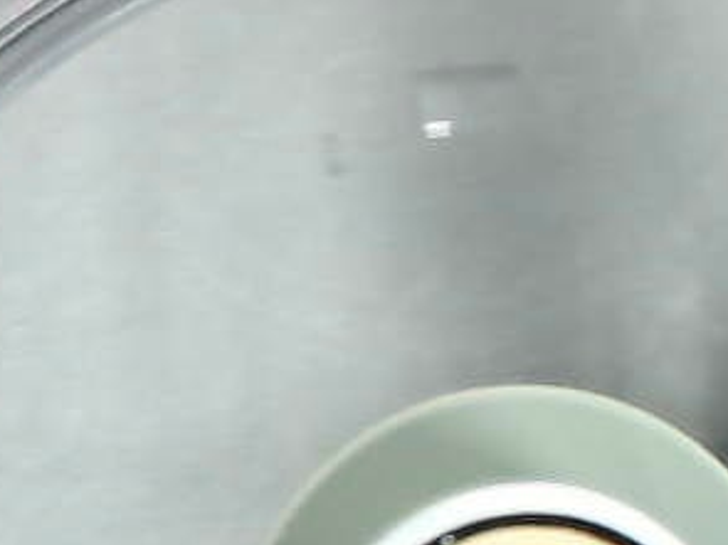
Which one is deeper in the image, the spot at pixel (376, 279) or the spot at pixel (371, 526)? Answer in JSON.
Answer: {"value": "spot at pixel (376, 279)"}
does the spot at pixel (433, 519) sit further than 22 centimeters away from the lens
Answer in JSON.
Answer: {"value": false}
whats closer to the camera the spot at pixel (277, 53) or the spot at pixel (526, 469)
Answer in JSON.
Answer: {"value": "spot at pixel (526, 469)"}
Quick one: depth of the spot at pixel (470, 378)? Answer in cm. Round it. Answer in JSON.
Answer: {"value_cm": 38}
